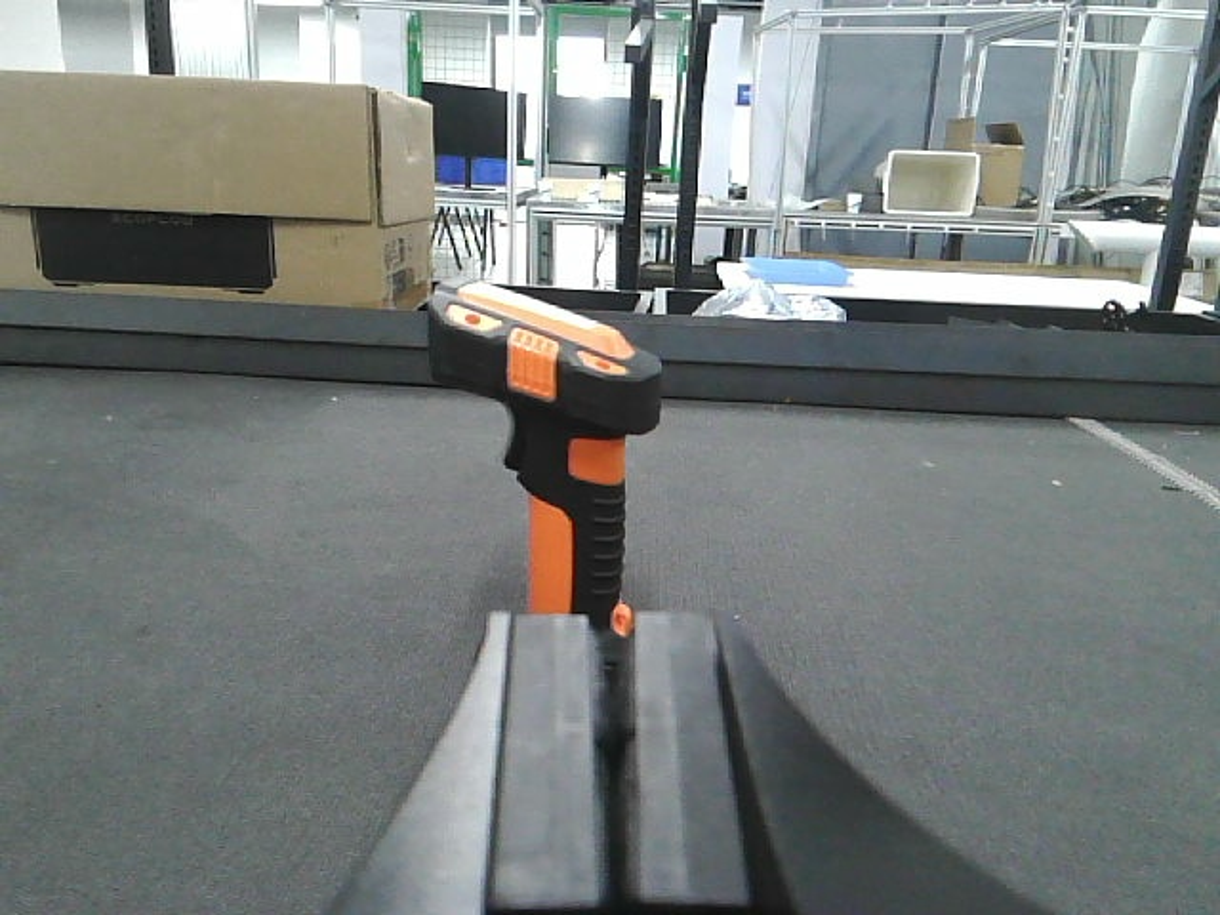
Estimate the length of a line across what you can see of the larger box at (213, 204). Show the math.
Real size ≈ 21.8 cm
Endpoints: (209, 296), (220, 81)
Size in the image = sqrt((220 - 209)^2 + (296 - 81)^2) = 215 px
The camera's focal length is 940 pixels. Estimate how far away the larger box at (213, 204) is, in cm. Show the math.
Distance = focal length * real size / size in the image = 940 * 21.8 / 215 = 95.3 cm
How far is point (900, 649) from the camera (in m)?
0.490
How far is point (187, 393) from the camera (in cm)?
91.7
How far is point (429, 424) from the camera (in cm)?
84.9
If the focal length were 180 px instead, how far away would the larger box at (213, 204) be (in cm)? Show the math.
Distance = focal length * real size / size in the image = 180 * 21.8 / 215 = 18.3 cm
